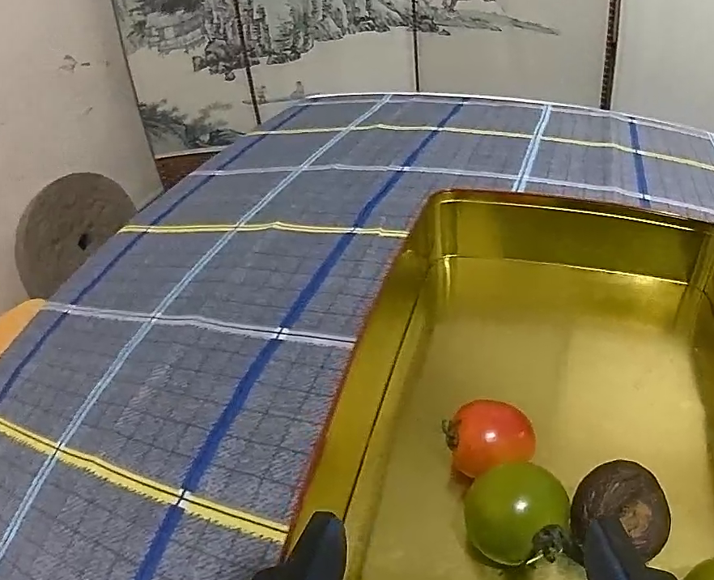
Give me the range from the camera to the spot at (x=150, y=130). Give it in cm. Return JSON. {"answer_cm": 160.3}
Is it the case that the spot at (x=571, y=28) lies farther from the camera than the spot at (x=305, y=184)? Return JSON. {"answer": true}
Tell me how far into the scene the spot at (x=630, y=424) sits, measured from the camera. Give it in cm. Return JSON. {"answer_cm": 19.1}
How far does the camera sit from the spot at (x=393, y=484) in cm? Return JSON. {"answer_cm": 18.9}
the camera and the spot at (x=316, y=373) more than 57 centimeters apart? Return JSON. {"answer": false}
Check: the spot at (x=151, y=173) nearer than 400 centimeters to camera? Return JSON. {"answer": true}
